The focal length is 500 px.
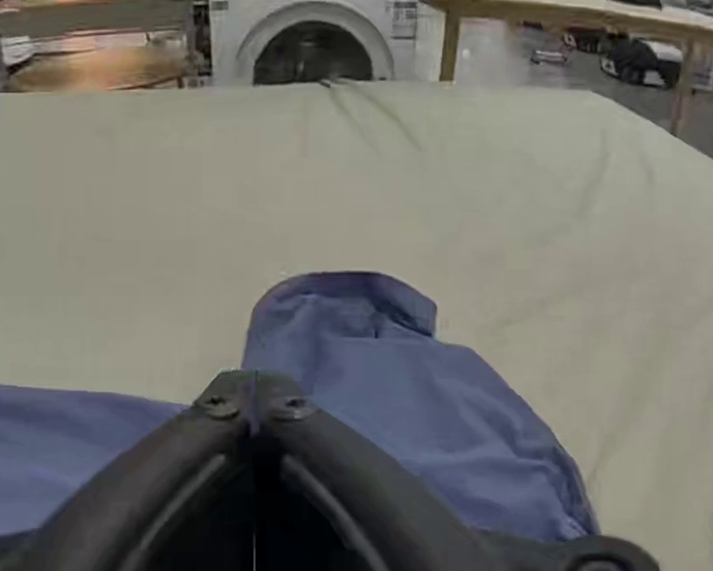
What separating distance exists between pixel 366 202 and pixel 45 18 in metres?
1.323

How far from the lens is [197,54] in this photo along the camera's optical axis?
147.6 centimetres

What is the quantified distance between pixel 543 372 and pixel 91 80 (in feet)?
5.331

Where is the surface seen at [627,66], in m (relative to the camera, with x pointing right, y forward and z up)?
(2.260, 3.395, 1.563)

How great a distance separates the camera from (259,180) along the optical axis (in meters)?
0.565

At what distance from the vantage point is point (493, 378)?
328 mm

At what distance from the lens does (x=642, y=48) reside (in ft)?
10.892

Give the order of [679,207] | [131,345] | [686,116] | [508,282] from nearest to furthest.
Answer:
[131,345]
[508,282]
[679,207]
[686,116]

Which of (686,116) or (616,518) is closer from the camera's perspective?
(616,518)

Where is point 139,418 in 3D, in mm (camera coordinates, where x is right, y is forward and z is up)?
(-130, 289, -89)

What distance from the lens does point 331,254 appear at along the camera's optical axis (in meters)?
0.456

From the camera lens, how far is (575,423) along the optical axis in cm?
32.1

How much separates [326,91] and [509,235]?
20.76 inches

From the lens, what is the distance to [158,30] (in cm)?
129.1

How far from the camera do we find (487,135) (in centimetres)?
73.0

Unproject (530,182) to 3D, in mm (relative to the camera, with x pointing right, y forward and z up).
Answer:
(225, 608, 120)

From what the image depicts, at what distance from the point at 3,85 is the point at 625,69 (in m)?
4.156

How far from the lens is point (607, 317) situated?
0.408 meters

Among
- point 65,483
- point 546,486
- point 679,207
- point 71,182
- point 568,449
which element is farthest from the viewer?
point 679,207

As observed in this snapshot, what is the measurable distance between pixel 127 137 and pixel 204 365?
0.474 metres

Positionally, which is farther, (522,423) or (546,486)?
(522,423)

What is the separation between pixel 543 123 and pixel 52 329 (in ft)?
2.597

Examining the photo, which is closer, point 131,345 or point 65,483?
point 65,483
